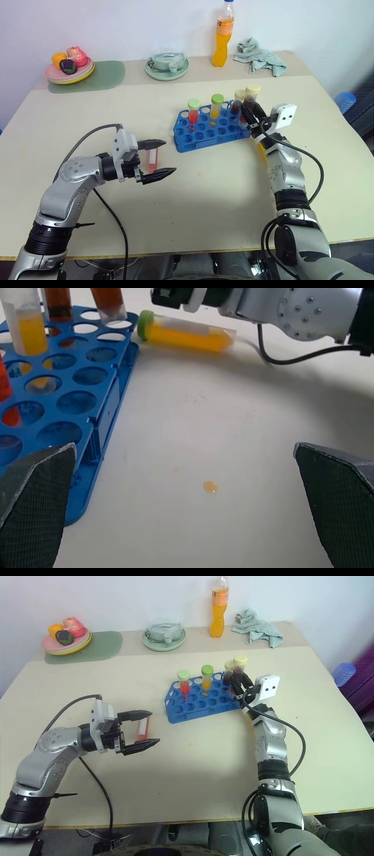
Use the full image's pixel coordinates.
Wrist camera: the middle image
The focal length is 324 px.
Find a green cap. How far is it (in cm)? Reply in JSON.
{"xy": [145, 324], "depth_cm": 37.5}
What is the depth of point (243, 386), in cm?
32.2
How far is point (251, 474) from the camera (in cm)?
23.2
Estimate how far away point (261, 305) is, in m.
0.307
